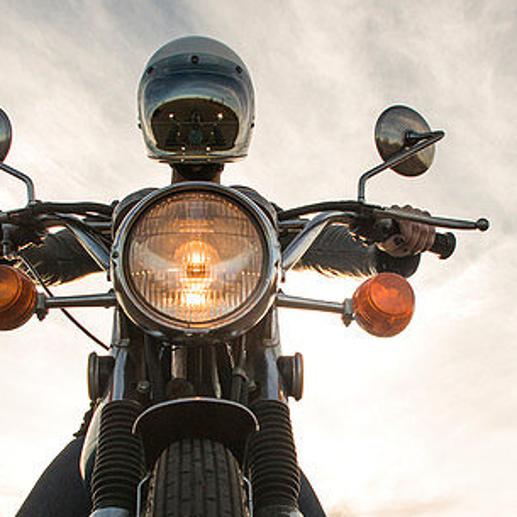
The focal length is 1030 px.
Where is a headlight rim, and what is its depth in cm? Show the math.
Pixel: (221, 324)
Edge pixels: (112, 272), (278, 260)
Size in pixels = √((278 - 112)² + (272 - 260)²) = 166 px
Physical size ≈ 19.7 cm
Depth = focal length × physical size / size in pixels = 1030 × 19.7 / 166 = 122.2 cm
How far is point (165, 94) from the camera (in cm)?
158.0
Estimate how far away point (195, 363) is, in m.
1.294
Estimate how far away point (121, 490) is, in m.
1.168
